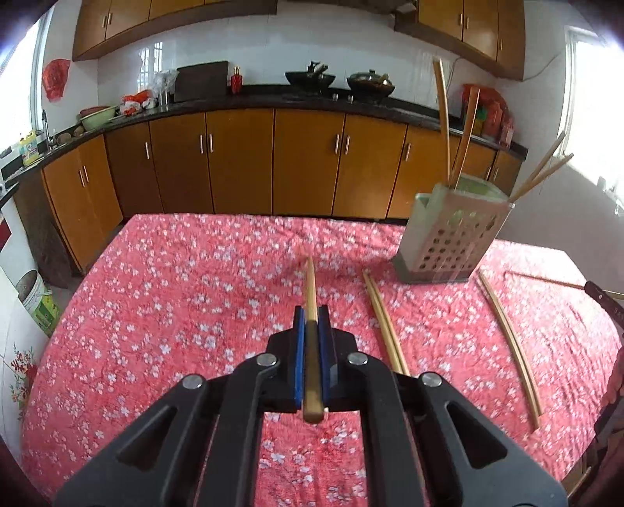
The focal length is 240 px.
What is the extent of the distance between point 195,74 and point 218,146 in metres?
0.769

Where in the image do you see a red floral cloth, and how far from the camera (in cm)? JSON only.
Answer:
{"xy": [176, 296], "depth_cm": 24.6}

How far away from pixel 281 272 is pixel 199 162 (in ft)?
4.006

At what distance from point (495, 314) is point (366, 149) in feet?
3.960

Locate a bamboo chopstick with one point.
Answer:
(311,289)

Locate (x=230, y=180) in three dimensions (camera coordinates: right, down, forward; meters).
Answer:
(-0.471, -0.433, 1.307)

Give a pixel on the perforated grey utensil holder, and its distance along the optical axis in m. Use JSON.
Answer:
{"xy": [449, 238], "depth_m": 0.252}

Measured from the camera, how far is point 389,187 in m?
1.417

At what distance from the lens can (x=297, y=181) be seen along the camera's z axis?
1357mm

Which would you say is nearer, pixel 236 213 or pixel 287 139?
pixel 287 139

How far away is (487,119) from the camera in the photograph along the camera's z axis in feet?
4.234

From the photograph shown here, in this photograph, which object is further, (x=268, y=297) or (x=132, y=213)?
(x=132, y=213)

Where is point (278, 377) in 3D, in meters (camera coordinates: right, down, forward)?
(-0.010, 0.040, 0.070)

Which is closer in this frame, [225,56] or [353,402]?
[353,402]

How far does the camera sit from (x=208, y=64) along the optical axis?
1186 millimetres

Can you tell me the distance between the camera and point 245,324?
23.3cm

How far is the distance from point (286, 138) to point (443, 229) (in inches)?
45.25

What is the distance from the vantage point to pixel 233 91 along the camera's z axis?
4.386 ft

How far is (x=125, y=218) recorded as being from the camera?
136.5 centimetres

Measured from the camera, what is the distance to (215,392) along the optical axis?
0.063 meters
